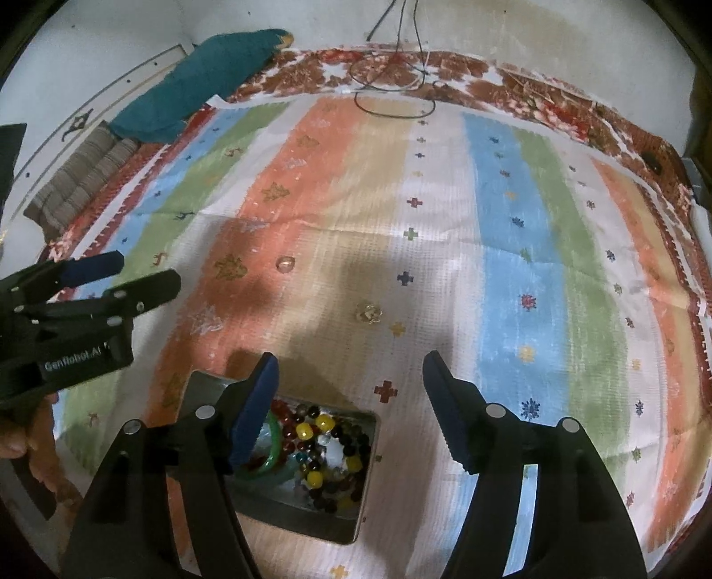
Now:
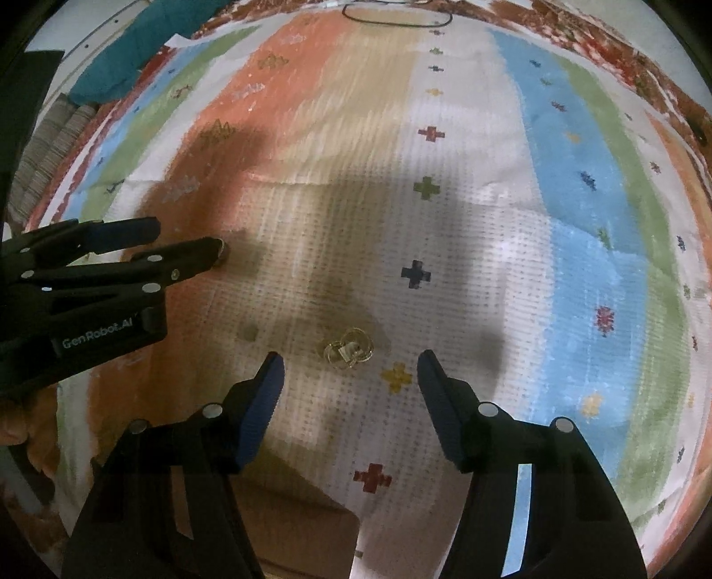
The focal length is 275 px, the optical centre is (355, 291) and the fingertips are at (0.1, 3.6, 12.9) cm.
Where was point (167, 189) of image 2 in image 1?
[243, 223]
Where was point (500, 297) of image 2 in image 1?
[453, 288]
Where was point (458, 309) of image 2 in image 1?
[429, 295]
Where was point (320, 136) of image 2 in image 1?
[347, 202]
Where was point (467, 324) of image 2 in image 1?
[435, 302]
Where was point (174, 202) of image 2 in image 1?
[250, 232]
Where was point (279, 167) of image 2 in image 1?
[322, 219]
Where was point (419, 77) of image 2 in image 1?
[408, 163]
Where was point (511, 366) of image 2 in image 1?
[462, 324]
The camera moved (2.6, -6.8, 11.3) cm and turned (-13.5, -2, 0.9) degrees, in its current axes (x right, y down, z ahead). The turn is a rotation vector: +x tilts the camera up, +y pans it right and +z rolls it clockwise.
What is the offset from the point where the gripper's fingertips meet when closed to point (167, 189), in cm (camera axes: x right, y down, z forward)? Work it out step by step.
Match in image 1: (243, 223)
Lens distortion: too large to triangulate
Estimated depth ~ 18.3 cm
Right of the camera ~ -16.1 cm
Down from the camera ~ -8.8 cm
From the fingertips = (right, down, depth) - fingertips = (-16.1, -8.8, 18.3) - (0.1, 3.6, 12.9) = (-16.2, -12.4, 5.4) cm
Between the fingers? no
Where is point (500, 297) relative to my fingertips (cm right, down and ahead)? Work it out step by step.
Match in image 1: (453, 288)
Lens distortion: significant, but it mostly cancels in the depth
With the camera's turn undone = (453, 288) rotated by (13.5, 2, -0.9) degrees = (467, 220)
Shift in y = 220 - 297 = -77 px
Pixels from centre = 220 - 291 = -71 px
Depth = (focal length * move down - pixels from centre * move ahead) / shift = (275 * (-6.8) - (-71) * 11.3) / (-77) = (-1870 - (-802.3)) / (-77) = -1067.7 / (-77) = 13.9 cm
Right of the camera ~ 8.2 cm
Down from the camera ~ 0.3 cm
From the fingertips = (right, down, depth) - fingertips = (8.2, 0.3, 13.9) - (0.1, 3.6, 12.9) = (8.1, -3.3, 1.0) cm
Between the fingers? no
